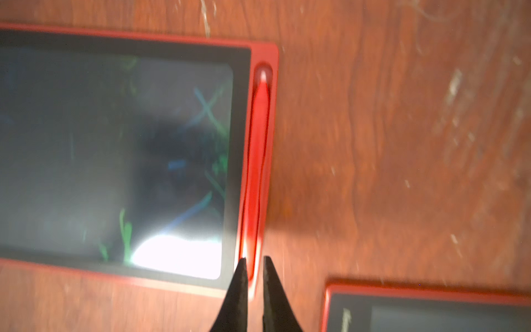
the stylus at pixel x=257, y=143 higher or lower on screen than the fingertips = higher
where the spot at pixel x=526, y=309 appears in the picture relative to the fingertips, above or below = below
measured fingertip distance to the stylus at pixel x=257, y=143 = 0.063 m
